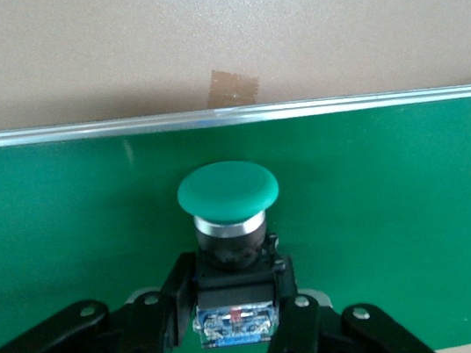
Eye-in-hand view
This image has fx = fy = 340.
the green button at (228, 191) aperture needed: 3.9cm
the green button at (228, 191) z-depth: 13.2cm
